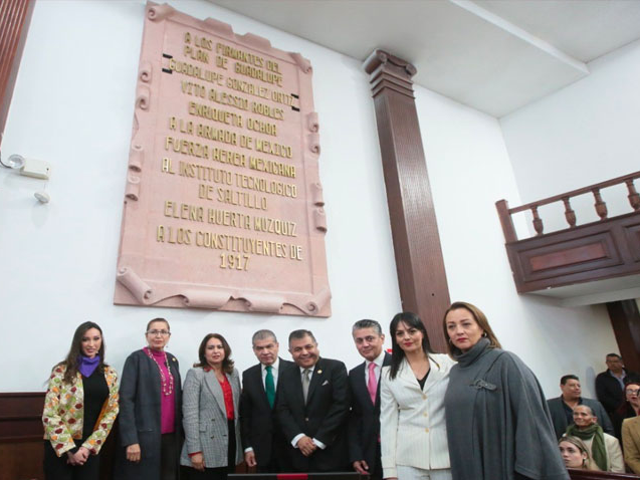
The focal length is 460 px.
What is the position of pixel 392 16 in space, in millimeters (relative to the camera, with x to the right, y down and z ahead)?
(815, -2552, 5371)

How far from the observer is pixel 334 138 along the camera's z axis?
202 inches

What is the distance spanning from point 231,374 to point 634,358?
19.4ft

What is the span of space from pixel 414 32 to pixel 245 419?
481cm

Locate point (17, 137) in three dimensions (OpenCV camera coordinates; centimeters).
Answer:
(-224, -76, 327)

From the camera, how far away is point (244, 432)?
110 inches

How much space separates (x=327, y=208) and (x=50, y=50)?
9.17 ft

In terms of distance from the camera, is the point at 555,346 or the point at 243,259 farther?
the point at 555,346

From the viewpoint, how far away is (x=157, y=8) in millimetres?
4236

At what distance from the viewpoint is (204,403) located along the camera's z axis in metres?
2.78

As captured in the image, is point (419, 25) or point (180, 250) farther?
point (419, 25)

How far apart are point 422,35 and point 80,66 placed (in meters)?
3.89

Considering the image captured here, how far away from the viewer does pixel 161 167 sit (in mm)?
3760

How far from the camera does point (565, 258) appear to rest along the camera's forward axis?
547 centimetres

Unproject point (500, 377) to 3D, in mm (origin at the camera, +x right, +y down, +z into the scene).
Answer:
(711, 544, 1896)

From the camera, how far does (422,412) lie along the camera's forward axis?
2121mm

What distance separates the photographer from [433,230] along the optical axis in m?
5.13

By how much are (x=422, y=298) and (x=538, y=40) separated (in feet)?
12.9

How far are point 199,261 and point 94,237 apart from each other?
799mm

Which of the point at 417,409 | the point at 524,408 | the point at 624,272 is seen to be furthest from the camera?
the point at 624,272

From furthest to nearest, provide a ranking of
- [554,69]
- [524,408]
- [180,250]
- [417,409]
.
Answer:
[554,69]
[180,250]
[417,409]
[524,408]

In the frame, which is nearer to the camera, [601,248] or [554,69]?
[601,248]

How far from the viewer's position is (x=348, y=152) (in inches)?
204
